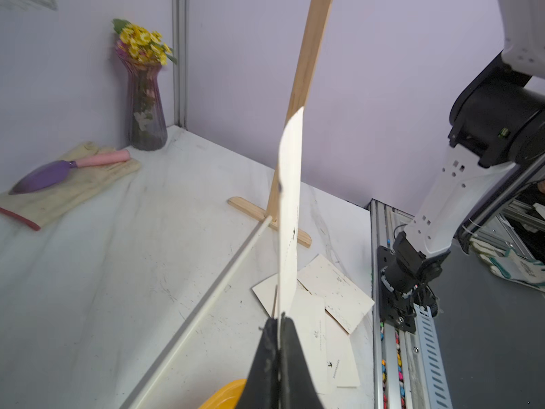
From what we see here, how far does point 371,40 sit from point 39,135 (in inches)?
29.69

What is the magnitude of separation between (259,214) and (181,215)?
17.5cm

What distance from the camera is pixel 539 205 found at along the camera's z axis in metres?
1.037

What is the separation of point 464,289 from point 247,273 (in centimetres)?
56.0

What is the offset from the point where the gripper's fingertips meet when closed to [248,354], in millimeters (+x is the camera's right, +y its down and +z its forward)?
(-41, 166, 262)

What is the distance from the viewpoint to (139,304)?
372mm

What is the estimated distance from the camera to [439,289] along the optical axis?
1.810 feet

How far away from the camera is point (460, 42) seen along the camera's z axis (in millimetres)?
502

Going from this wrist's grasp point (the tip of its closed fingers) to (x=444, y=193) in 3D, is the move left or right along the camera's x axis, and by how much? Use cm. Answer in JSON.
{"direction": "right", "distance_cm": 25.5}

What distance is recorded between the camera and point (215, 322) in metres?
0.379

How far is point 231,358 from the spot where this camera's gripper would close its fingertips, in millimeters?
309

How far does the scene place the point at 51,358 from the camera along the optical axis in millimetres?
304

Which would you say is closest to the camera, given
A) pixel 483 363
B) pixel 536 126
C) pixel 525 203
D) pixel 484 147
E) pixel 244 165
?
pixel 536 126

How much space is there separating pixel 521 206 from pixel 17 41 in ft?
5.887

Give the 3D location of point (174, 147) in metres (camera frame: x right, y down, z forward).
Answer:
(-0.292, -0.161, 0.704)

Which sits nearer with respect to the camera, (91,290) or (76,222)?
(91,290)

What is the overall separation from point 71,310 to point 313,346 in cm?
36.8

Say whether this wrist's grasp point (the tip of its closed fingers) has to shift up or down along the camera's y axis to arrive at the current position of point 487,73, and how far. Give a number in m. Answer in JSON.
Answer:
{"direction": "up", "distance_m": 0.196}

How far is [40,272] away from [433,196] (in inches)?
24.60

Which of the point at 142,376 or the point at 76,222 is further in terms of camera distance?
the point at 76,222

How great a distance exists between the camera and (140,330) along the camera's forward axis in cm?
34.8

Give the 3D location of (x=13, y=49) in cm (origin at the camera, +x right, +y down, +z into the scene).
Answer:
(-42.2, -23.7, 39.0)

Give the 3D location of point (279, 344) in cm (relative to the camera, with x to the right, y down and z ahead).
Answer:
(0.3, 4.4, 7.9)

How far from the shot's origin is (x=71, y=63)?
0.474 metres

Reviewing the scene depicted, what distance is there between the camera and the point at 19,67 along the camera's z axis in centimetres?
40.6

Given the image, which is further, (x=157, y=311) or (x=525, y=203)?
(x=525, y=203)

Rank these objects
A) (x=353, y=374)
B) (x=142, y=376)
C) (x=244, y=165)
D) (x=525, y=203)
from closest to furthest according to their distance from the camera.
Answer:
(x=142, y=376) < (x=353, y=374) < (x=244, y=165) < (x=525, y=203)
